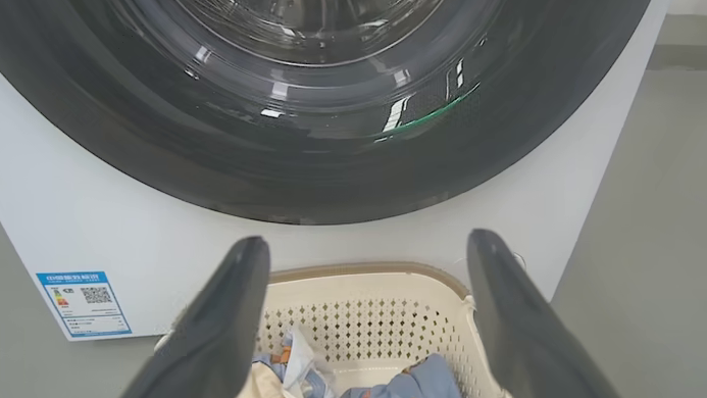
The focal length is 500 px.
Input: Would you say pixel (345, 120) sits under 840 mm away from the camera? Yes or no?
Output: yes
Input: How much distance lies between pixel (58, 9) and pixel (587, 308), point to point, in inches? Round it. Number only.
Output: 25
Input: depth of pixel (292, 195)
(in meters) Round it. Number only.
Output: 0.43
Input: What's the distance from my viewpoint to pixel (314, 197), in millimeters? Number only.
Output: 432
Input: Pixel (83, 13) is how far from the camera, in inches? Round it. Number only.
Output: 14
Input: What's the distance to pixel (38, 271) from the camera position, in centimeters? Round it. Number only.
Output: 51
